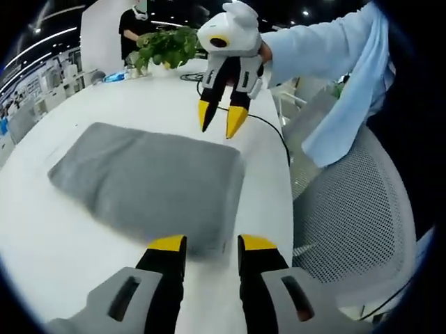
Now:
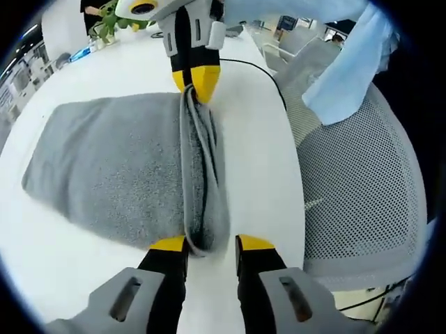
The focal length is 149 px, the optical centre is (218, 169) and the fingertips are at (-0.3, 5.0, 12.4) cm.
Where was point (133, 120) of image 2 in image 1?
[164, 155]
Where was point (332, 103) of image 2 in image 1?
[327, 147]
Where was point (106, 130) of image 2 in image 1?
[140, 157]
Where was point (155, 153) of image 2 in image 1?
[184, 180]
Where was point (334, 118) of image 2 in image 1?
[328, 160]
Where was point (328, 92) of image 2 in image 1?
[325, 137]
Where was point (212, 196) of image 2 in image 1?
[222, 219]
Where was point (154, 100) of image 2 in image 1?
[185, 141]
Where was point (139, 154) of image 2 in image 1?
[170, 179]
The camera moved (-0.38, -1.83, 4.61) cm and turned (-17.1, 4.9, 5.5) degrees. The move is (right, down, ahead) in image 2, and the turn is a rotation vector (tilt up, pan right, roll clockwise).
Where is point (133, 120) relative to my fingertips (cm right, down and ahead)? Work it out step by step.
Match in image 1: (164, 155)
Lens distortion: too large to triangulate
Depth by eye ≈ 16.0 cm
Right of the camera ≈ -10.9 cm
Down from the camera ≈ -6.3 cm
Offset = (right, down, depth) - fingertips = (-10.9, -6.3, 16.0) - (-0.3, 5.0, 12.4) = (-10.6, -11.3, 3.6) cm
Between the fingers? no
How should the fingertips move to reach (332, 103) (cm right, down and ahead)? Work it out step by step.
Match in image 1: (327, 147)
Lens distortion: too large to triangulate
Depth by eye ≈ 16.3 cm
Right of the camera ≈ 17.7 cm
Down from the camera ≈ -10.4 cm
Offset = (right, down, depth) - fingertips = (17.7, -10.4, 16.3) - (-0.3, 5.0, 12.4) = (18.0, -15.4, 3.9) cm
Between the fingers? no
